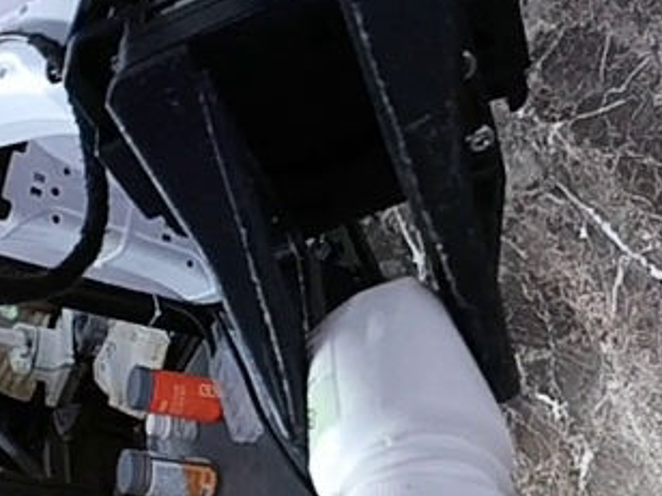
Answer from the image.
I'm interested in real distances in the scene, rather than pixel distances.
| Distance (point (37,363), point (418,183)) | 143.6 centimeters |
| camera distance difference point (596,71) vs point (418,183) | 37.5 centimeters |
| point (602,391) camera range | 43.2 centimeters |
| closer to viewer point (609,198) vs point (336,44) | point (336,44) |
| dist point (336,44) to point (609,198) | 36.8 centimeters |
| direct distance point (602,391)–point (310,415) | 37.1 centimeters |
| nearest pick (point (310,415), point (37,363)) | point (310,415) |
